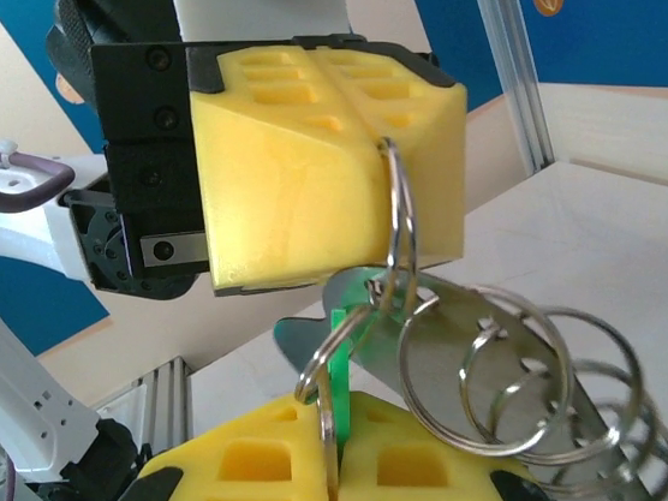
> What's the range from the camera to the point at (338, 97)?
Approximately 7.9 cm.
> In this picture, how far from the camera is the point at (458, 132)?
Approximately 7.9 cm.
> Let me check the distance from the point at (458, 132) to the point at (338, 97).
Approximately 2.1 cm.
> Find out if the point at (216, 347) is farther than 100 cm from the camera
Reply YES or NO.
NO.
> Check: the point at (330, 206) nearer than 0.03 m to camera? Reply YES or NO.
NO.
